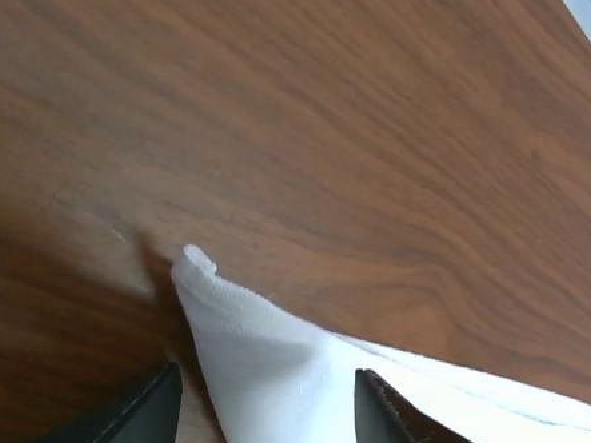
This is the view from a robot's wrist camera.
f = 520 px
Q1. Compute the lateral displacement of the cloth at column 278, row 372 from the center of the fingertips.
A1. Should be 3 millimeters right.

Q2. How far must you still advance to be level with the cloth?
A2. Estimated 10 millimeters.

